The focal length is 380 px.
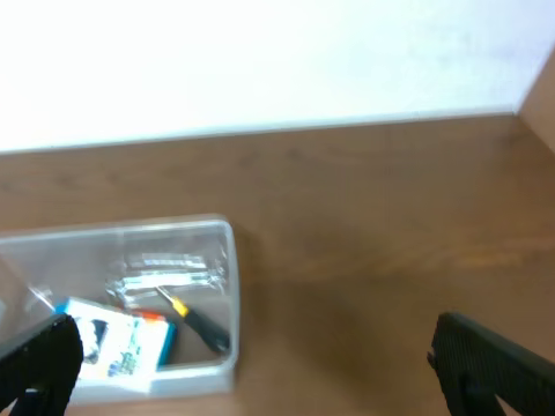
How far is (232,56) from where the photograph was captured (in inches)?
24.36

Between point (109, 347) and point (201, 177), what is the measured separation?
32.9 centimetres

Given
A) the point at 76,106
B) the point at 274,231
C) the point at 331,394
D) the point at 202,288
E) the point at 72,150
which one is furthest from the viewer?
the point at 72,150

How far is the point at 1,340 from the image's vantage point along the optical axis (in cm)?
43.9

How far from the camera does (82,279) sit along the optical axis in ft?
1.661

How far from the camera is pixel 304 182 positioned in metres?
0.645

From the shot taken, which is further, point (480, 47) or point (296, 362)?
point (480, 47)

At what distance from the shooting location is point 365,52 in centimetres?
64.5

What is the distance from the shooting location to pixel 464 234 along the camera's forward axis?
1.866 ft

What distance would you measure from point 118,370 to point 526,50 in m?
0.807

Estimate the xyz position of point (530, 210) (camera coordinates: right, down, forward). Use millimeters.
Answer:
(385, 4, 599)

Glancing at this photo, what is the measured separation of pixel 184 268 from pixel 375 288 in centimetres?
26.1

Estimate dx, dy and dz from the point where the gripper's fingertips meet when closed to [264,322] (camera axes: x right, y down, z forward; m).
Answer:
(-0.010, 0.110, 0.378)

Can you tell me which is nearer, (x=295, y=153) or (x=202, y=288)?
(x=202, y=288)

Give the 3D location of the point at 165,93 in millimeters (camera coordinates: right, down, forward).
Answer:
(-199, -205, 652)

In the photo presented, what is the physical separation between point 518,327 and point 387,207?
22.9 cm

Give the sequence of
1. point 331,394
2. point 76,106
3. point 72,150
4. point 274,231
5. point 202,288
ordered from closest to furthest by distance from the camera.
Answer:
point 331,394, point 202,288, point 274,231, point 76,106, point 72,150

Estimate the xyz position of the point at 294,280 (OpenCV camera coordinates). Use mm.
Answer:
(22, 98, 514)

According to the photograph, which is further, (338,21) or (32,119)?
(32,119)

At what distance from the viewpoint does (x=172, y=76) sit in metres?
0.632

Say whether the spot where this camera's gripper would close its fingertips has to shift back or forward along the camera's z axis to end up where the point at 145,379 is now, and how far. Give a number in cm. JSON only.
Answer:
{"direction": "forward", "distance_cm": 25.1}

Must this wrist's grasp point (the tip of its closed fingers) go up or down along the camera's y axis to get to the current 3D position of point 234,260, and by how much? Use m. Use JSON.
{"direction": "down", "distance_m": 0.025}

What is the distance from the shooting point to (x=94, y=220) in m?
0.585

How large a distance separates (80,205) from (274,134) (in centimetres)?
37.6

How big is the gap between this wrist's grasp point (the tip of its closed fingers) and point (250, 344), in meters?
0.382

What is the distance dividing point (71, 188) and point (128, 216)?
0.459ft

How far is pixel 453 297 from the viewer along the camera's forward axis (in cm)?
49.8
